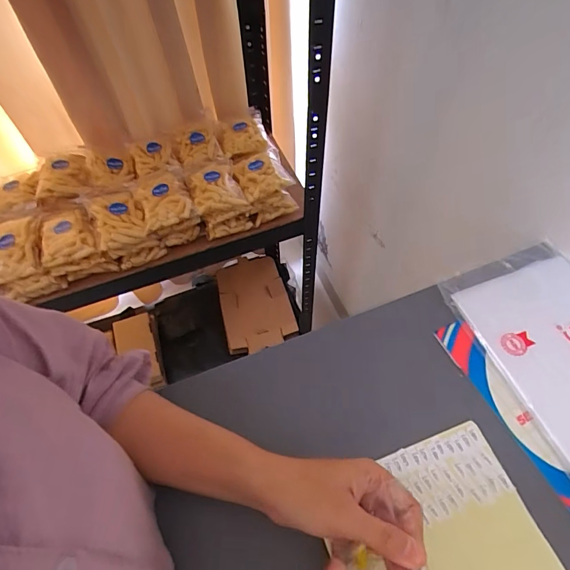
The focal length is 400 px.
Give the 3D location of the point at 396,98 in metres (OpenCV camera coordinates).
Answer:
(0.216, -0.363, 0.779)

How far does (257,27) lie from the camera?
78.1 centimetres

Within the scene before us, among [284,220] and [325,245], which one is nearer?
[284,220]

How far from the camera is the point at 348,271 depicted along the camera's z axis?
1.407 meters

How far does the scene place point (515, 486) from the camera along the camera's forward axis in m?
0.339

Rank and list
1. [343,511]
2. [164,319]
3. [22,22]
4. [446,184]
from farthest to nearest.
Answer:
1. [164,319]
2. [446,184]
3. [22,22]
4. [343,511]

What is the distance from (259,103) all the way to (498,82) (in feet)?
1.609

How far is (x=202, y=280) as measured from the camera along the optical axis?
4.487 feet

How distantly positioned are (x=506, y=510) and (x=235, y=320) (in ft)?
3.375

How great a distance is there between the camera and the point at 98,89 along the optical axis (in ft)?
2.553

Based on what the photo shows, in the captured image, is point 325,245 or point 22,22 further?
point 325,245

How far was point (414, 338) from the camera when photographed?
1.323 feet

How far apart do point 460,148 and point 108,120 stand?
0.751 metres

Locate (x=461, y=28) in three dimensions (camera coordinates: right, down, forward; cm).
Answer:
(26.6, -38.7, 60.6)

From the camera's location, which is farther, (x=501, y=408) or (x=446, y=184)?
(x=446, y=184)

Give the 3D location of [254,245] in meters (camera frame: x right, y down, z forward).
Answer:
(-0.061, -0.079, 0.802)

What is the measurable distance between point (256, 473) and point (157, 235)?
52.0cm

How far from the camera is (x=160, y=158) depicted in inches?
29.88

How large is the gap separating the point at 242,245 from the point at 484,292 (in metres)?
0.471

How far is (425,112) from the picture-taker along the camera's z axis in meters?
0.814

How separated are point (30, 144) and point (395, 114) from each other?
734mm

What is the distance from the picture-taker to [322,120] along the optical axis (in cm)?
61.5

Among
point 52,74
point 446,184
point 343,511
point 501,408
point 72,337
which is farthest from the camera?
point 446,184
